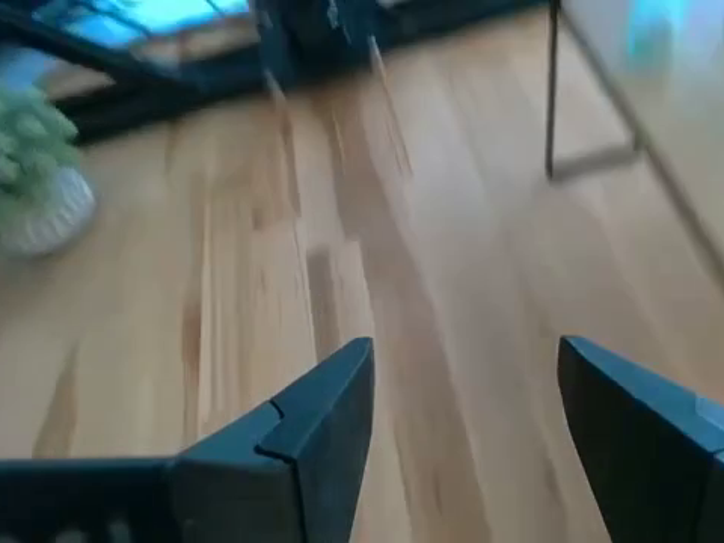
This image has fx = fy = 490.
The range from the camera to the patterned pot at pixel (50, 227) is 407mm.
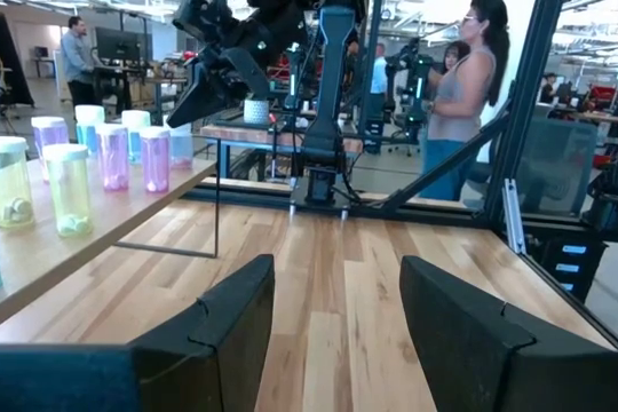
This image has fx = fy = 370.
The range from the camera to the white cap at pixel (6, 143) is 248mm.
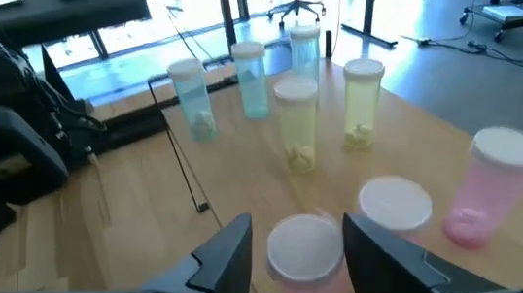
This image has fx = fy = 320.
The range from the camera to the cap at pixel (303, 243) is 107mm.
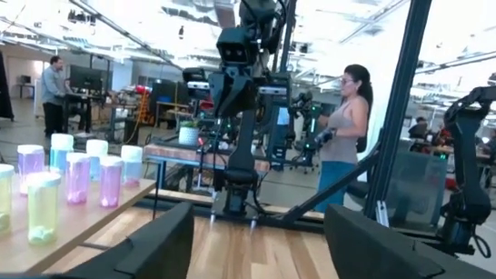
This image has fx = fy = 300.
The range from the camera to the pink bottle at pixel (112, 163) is 359mm.
